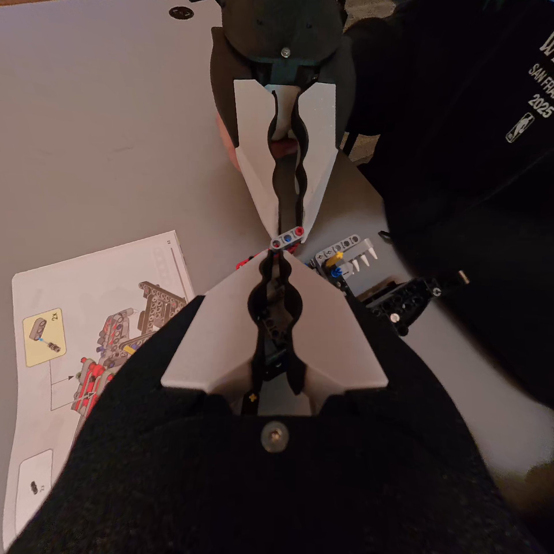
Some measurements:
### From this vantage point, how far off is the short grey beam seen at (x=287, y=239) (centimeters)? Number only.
15.1

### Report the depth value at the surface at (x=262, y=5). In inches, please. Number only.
5.5

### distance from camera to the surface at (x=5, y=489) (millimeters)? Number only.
141

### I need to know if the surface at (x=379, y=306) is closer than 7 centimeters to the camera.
nope

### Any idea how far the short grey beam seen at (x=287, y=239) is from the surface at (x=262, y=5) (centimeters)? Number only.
14.0

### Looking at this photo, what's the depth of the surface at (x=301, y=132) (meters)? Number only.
0.155

